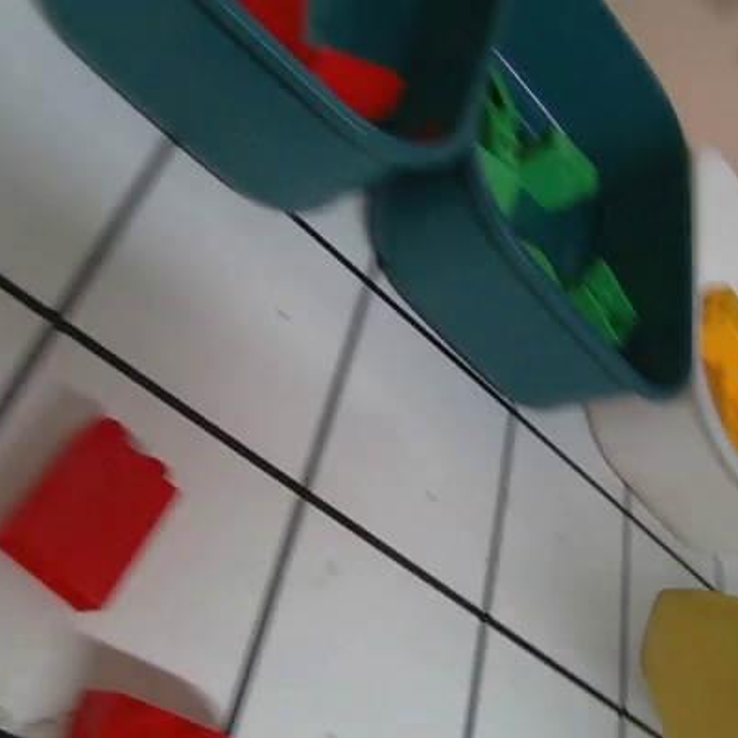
Query: Tell me whether the red lego at x=104, y=493 is left or right of the end effector.
Result: left
Query: left/right distance from the fingertips to the white tub at x=670, y=447
A rough figure will do.
Result: right by 186 mm
Query: Is the green tub at x=449, y=248 leftward or rightward of the gripper?
Result: right
Query: Report the distance the white tub at x=670, y=447 lies ahead of the fingertips along the gripper's heading. A rough figure will do.
Result: 224 mm
Query: How much approach distance remains between the fingertips and the red lego at x=104, y=493? A rough figure will do.
Result: 83 mm
Query: What is the remaining forward travel for the fingers to reach the green tub at x=449, y=248? A rough figure will do.
Result: 199 mm
